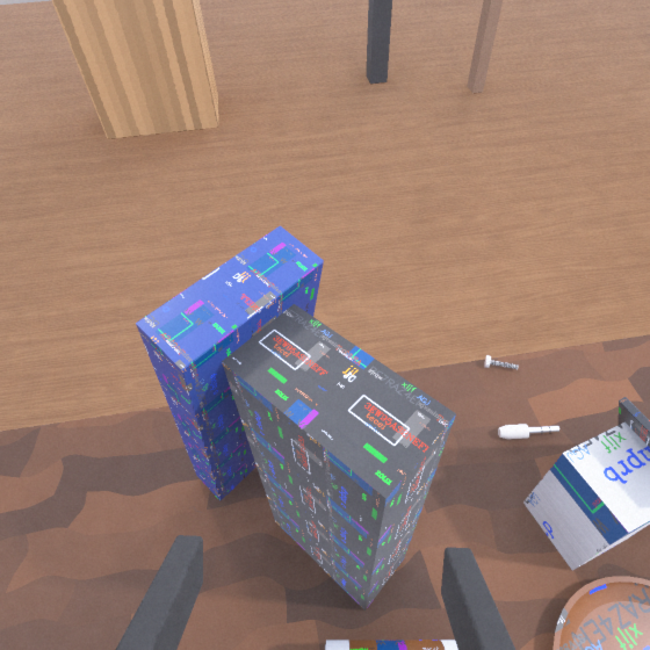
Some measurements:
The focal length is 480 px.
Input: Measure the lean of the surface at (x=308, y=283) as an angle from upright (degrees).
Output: 11
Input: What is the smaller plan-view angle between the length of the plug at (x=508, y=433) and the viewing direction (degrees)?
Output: 89
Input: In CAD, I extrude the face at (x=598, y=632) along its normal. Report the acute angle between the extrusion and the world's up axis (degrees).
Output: 0
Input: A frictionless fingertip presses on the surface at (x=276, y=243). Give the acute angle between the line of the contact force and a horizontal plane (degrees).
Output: 78
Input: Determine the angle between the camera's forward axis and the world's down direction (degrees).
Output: 40
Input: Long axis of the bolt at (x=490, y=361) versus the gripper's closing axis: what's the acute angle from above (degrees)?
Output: 13
